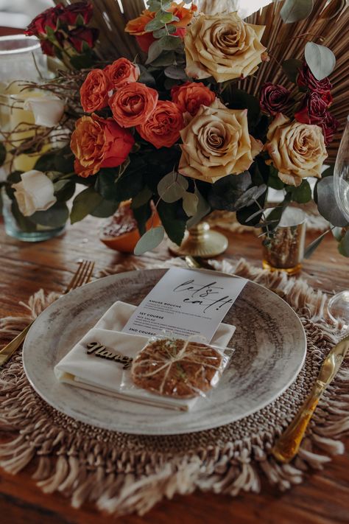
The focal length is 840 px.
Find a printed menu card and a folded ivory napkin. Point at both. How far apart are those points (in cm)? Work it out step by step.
Printed menu card: pixel (185, 304), depth ≈ 102.9 cm
Folded ivory napkin: pixel (118, 360), depth ≈ 92.1 cm
Offset across the image ≈ 9.4 cm
Depth offset = 102.9 - 92.1 = 10.8 cm
Straight-line distance = √(offset across the image² + depth offset²) = √(9.4² + 10.8²) = 14.3 cm
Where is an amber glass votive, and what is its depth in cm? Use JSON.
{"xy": [286, 243], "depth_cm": 117.7}
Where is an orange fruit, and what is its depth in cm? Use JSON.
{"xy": [124, 229], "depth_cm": 126.9}
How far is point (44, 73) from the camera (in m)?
1.326
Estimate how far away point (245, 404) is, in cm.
85.9
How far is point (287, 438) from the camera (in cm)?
85.6
